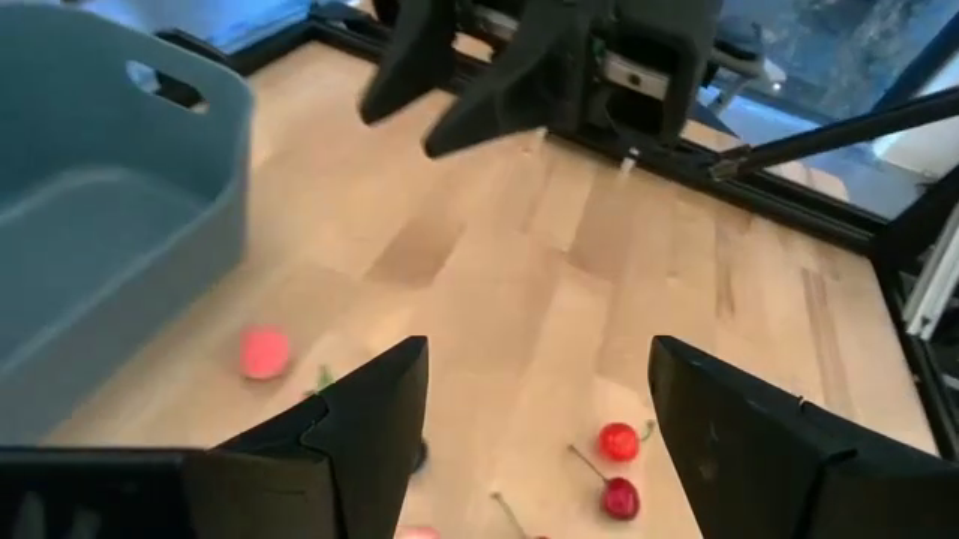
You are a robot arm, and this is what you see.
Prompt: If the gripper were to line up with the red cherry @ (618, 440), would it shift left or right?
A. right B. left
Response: A

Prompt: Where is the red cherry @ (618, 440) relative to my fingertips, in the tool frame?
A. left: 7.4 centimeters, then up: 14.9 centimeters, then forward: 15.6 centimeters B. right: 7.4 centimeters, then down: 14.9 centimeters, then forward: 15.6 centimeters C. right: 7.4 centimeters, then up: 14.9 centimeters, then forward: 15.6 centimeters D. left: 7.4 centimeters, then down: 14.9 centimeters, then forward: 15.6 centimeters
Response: B

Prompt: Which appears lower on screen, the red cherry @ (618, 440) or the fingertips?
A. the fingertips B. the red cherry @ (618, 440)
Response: B

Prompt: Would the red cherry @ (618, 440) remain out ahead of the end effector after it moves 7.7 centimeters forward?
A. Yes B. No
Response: A

